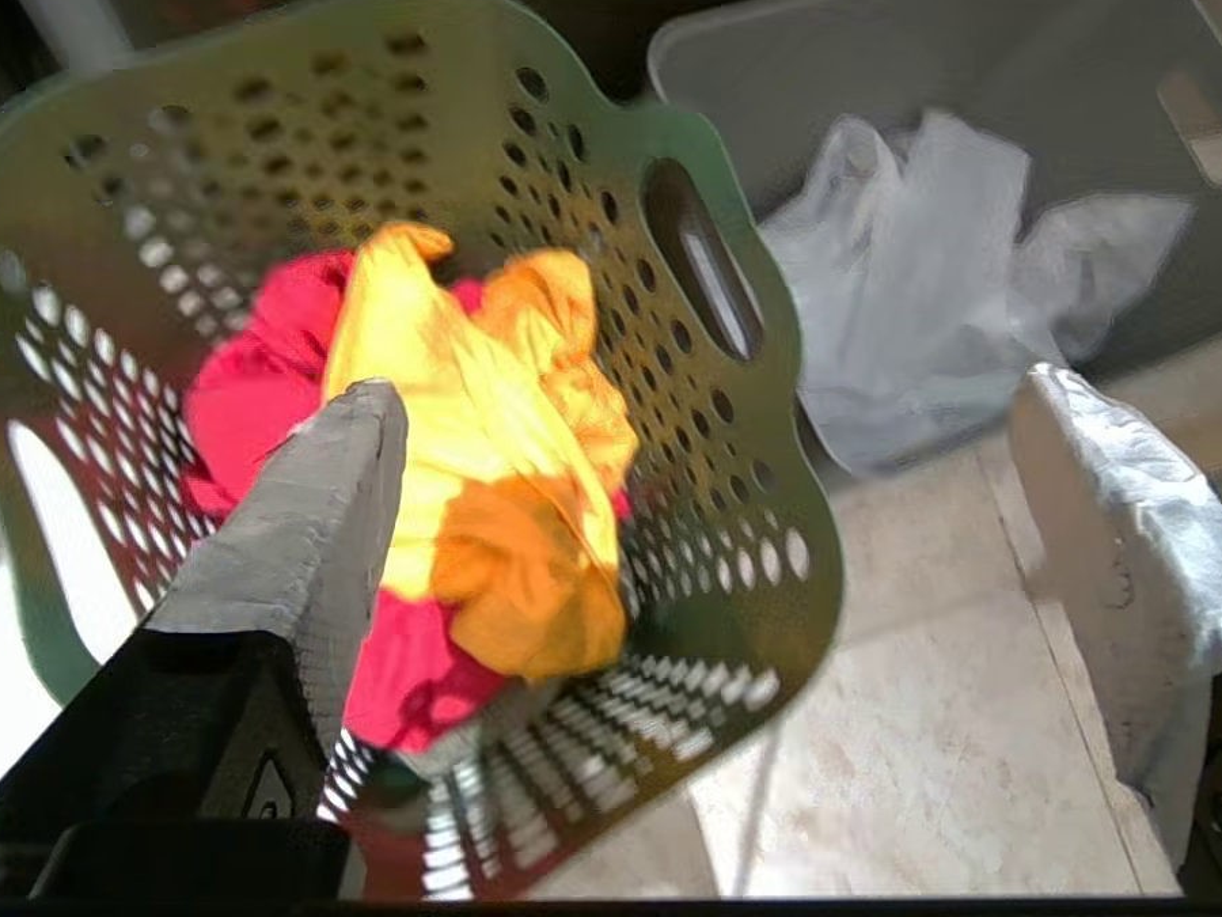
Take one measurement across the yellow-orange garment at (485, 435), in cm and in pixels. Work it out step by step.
Physical size ≈ 30.6 cm
Edge pixels: (426, 226), (553, 673)
Apparent size = √((553 − 426)² + (673 − 226)²) = 465 px
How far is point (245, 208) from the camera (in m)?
0.487
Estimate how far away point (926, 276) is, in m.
0.591
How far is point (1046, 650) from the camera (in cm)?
76.6
